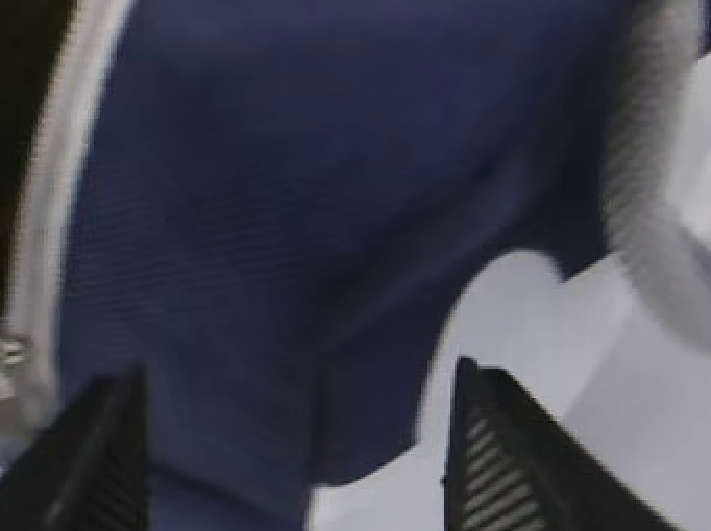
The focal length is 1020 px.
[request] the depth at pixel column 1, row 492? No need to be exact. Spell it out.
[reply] Nine centimetres.
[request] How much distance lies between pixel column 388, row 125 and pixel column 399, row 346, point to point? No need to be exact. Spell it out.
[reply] Five centimetres.
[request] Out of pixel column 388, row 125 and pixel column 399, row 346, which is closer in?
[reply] Pixel column 388, row 125.
